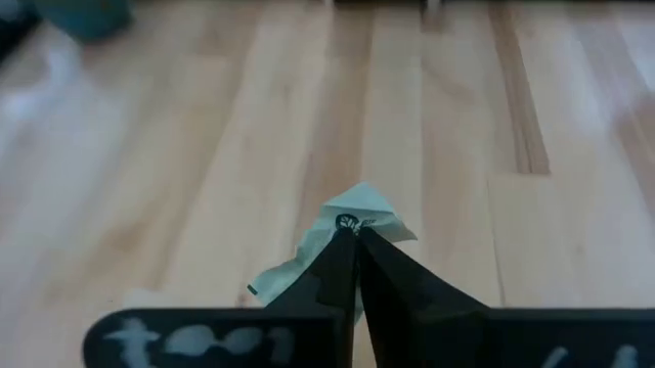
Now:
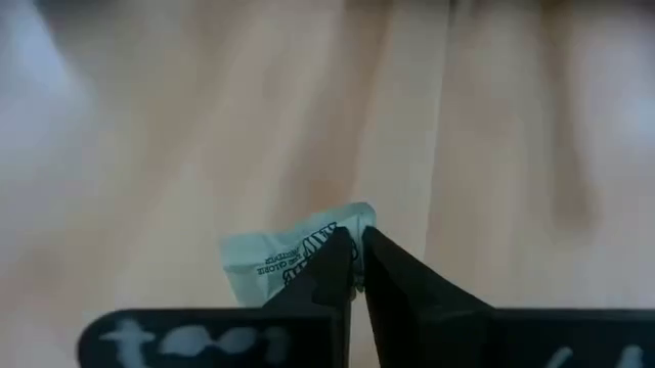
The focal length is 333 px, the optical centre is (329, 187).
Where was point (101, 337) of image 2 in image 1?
on the gripper
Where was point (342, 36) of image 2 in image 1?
[337, 41]
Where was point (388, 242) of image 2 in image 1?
on the gripper
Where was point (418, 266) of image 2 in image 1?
on the gripper
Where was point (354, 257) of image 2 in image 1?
on the gripper
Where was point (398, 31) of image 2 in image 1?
[382, 33]
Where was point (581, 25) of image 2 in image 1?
[526, 17]
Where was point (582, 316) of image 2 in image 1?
on the gripper
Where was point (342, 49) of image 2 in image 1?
[338, 51]
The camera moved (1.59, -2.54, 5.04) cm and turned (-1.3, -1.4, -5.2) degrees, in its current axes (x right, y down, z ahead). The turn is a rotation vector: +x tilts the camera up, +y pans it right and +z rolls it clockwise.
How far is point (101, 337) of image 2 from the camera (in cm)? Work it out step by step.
Match in image 1: it moves with the camera, so can't triangulate
Depth by eye ≈ 3.5 cm
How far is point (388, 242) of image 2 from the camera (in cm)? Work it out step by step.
Match in image 1: it moves with the camera, so can't triangulate
Depth by eye ≈ 9.3 cm
